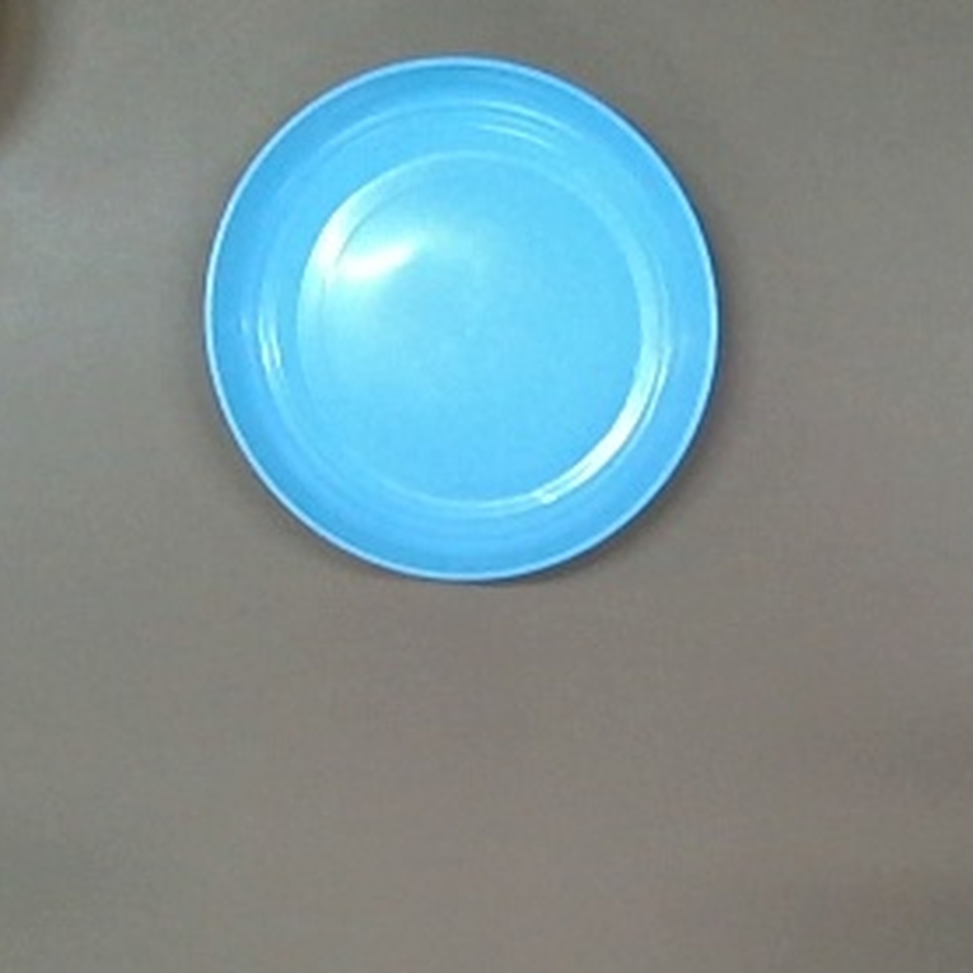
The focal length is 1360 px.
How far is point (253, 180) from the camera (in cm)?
51.5
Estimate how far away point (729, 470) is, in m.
0.559
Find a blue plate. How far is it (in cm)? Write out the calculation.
Location: (460, 278)
Edges: (462, 61), (462, 579)
Span in the image = 579 − 61 = 518 px
Physical span ≈ 19.9 cm
Distance = focal length × physical span ÷ span in the image = 1360 × 19.9 ÷ 518 = 52.2 cm
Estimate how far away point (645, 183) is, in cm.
52.4
